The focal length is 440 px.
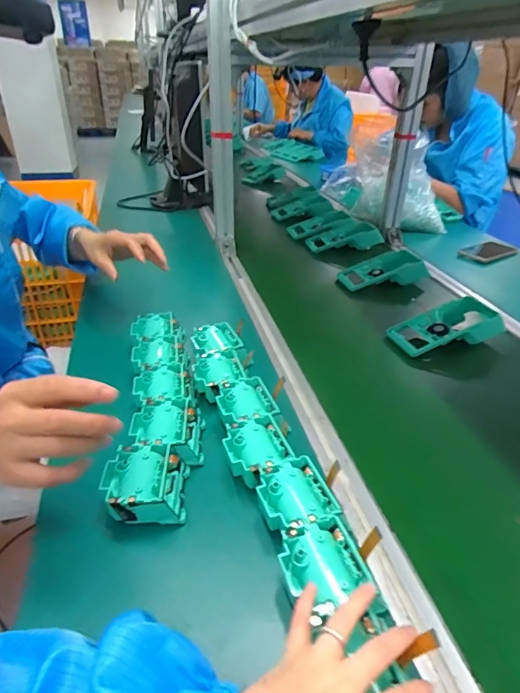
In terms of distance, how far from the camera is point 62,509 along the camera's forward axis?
0.442m

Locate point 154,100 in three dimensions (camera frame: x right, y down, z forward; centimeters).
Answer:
(-48.4, -112.3, 203.0)

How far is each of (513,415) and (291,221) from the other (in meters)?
0.793

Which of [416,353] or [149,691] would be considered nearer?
[149,691]

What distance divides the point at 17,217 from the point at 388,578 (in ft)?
2.653

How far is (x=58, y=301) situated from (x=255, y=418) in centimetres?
88.6

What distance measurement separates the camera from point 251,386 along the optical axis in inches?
22.28

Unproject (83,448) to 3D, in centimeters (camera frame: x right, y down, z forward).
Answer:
(-14.7, 8.5, 37.1)

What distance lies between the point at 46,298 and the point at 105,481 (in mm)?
894

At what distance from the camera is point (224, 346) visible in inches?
25.48

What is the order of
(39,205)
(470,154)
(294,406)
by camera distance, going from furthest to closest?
(470,154), (39,205), (294,406)

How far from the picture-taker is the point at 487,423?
70.4 cm

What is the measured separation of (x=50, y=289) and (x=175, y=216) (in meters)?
0.430

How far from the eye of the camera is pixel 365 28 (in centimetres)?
58.2

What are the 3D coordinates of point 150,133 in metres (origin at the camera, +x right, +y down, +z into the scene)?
(-0.527, -1.025, 2.142)

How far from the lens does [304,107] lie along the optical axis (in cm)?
245.9

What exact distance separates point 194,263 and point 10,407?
2.664ft

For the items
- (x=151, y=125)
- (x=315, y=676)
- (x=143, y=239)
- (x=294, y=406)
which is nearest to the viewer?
(x=315, y=676)

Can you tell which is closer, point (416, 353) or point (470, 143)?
point (416, 353)

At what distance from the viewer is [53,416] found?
347 mm

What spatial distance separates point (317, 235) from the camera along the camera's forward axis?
115.8cm

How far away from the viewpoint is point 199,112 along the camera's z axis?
1119 millimetres
